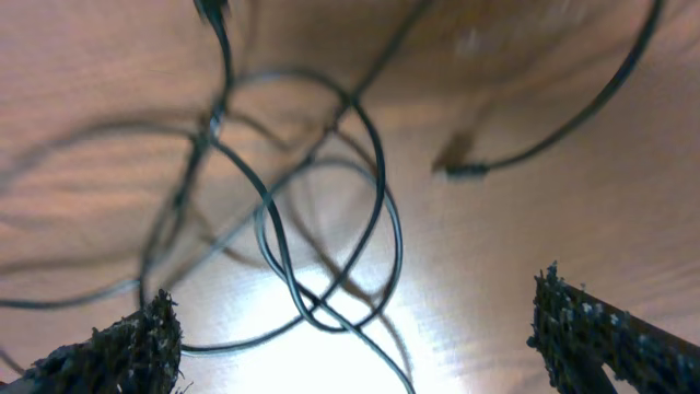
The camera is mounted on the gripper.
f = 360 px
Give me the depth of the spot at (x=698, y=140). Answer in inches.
About 9.0 in
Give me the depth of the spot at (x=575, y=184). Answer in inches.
About 9.1 in
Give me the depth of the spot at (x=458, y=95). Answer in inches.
About 8.9 in
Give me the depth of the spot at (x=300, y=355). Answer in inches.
About 9.4 in
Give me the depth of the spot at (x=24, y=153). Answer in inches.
About 8.9 in
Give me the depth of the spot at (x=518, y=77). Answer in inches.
About 8.9 in
